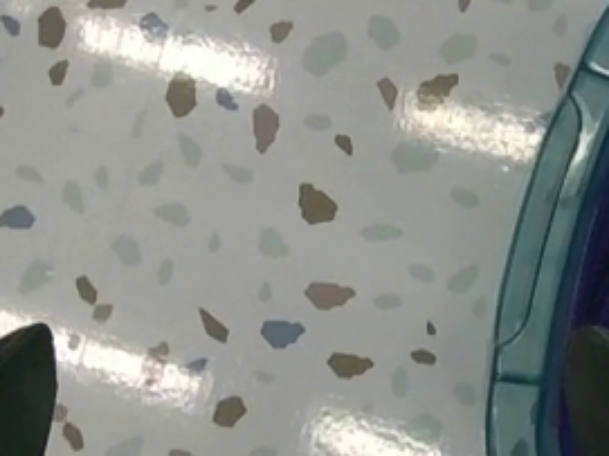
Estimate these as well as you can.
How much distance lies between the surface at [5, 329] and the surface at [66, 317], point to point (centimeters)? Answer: Approximately 3.1 cm.
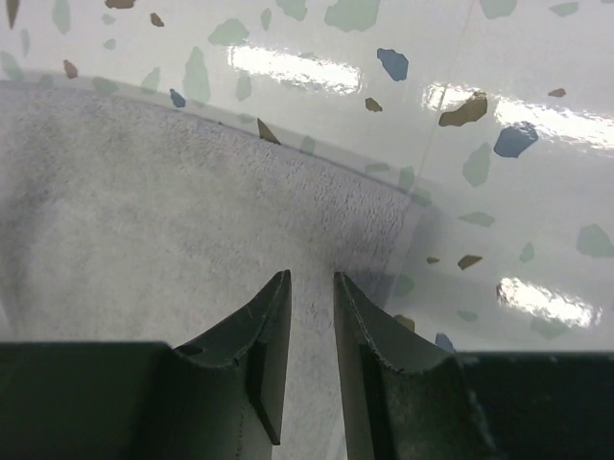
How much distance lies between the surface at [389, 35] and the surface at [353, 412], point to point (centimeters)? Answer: Approximately 13.9 cm.
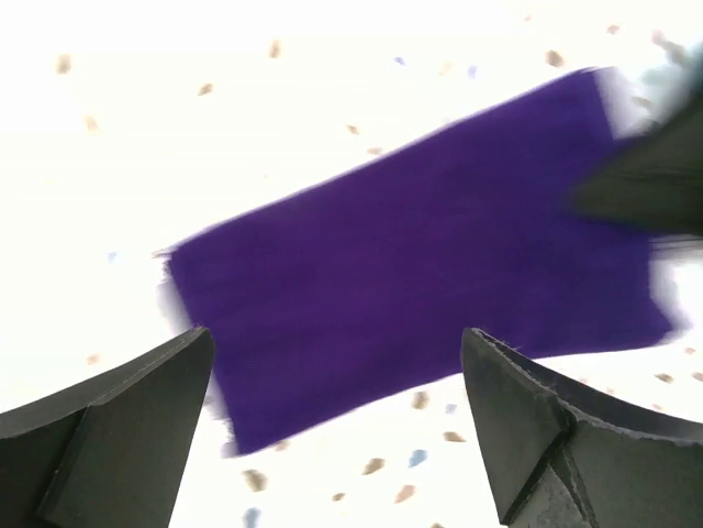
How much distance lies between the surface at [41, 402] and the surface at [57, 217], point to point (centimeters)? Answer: Approximately 24.4 cm.
